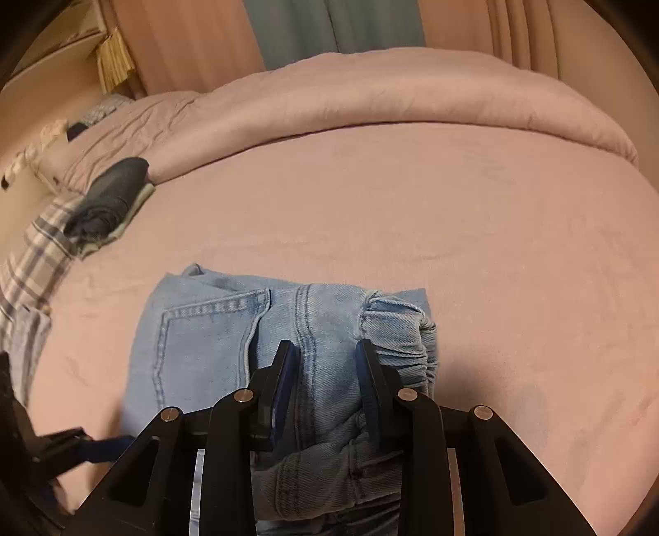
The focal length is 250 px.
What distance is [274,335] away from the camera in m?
0.119

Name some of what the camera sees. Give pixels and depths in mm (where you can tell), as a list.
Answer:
- rolled pink duvet (370, 94): 277 mm
- pink sheet (453, 215)
- dark folded garment (111, 193)

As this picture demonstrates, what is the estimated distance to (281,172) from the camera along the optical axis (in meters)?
0.279

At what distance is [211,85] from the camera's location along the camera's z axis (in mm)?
747

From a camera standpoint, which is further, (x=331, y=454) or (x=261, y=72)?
(x=261, y=72)

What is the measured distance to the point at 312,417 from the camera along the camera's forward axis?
9.5 cm

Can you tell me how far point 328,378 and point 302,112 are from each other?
14.03 inches

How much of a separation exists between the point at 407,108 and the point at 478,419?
1.168 ft

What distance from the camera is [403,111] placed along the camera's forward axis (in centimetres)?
28.1

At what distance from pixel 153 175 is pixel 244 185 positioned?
303 mm

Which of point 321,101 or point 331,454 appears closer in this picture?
point 331,454

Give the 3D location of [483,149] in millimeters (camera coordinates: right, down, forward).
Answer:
(172, -147, 217)

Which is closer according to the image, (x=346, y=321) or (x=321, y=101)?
(x=346, y=321)

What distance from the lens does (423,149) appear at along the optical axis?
23.8 cm

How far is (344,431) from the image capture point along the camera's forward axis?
0.093 m

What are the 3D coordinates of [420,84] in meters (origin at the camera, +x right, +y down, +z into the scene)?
(0.125, -0.269, 0.253)

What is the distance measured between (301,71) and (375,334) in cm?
71.3

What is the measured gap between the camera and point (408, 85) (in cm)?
25.9
